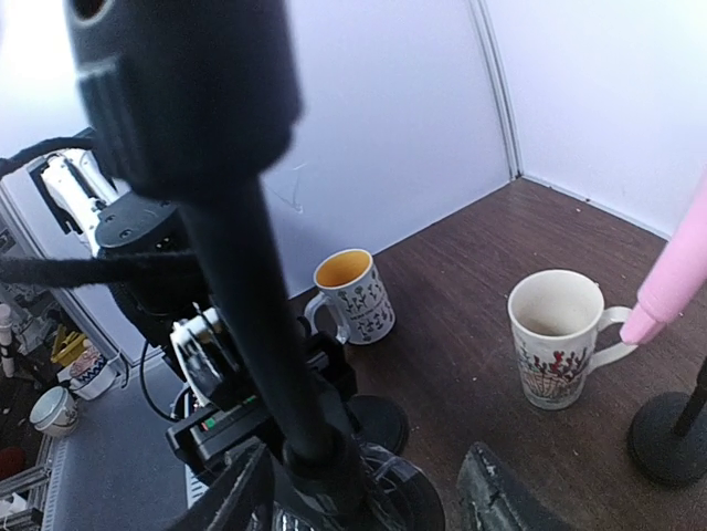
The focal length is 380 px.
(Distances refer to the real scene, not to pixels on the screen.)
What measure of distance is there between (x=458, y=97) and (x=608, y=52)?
0.345 metres

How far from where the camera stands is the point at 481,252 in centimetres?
63.7

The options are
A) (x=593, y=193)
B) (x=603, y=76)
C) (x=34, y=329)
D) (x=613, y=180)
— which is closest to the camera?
(x=603, y=76)

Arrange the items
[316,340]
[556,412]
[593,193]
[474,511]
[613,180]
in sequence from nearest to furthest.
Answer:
[474,511] < [316,340] < [556,412] < [613,180] < [593,193]

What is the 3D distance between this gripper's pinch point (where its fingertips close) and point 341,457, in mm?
9

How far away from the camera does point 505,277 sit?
1.854ft

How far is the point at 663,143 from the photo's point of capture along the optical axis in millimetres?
438

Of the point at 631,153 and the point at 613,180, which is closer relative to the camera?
the point at 631,153

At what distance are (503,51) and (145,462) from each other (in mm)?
1032

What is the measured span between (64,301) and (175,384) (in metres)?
0.289

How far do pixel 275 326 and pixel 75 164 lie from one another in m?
0.376

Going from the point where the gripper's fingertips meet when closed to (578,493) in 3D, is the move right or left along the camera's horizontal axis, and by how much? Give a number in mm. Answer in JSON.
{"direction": "right", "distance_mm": 213}

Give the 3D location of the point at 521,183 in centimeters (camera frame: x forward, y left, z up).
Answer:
(78.7, -37.0, 18.1)

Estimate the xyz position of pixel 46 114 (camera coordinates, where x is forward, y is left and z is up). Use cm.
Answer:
(45.8, 54.4, 25.8)

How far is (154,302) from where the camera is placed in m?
0.179

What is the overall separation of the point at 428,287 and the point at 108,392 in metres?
0.700

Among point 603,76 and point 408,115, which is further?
point 408,115

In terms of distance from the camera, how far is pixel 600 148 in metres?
0.577

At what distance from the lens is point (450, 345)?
49.8 centimetres

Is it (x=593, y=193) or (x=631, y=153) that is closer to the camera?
(x=631, y=153)

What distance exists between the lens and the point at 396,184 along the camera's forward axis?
77.1cm

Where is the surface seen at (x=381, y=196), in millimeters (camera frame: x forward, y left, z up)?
(771, -46, 138)

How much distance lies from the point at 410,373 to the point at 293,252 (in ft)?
1.236

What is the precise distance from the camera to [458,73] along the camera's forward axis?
0.714 meters

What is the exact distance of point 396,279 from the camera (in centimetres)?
65.8

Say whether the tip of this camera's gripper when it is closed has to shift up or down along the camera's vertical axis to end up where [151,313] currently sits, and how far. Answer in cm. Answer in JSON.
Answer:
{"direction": "up", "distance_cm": 2.7}

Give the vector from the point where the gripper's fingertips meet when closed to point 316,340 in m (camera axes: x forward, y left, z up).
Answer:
(0.100, 0.024, 0.014)
